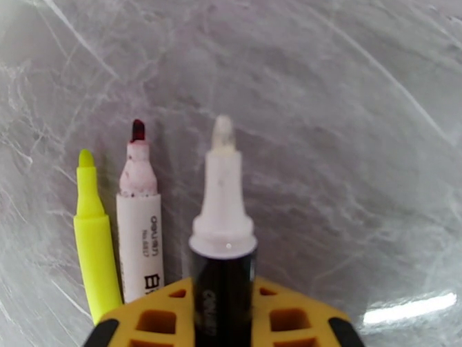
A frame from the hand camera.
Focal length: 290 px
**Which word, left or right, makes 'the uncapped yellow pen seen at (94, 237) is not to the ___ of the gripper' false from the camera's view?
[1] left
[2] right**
1

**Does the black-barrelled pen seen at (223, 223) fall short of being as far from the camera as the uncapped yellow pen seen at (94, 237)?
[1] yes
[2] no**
1

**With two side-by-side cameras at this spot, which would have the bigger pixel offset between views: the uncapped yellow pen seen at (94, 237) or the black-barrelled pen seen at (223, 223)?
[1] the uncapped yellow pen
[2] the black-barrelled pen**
2

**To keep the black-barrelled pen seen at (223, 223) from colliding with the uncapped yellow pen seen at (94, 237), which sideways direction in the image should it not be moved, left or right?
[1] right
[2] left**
2

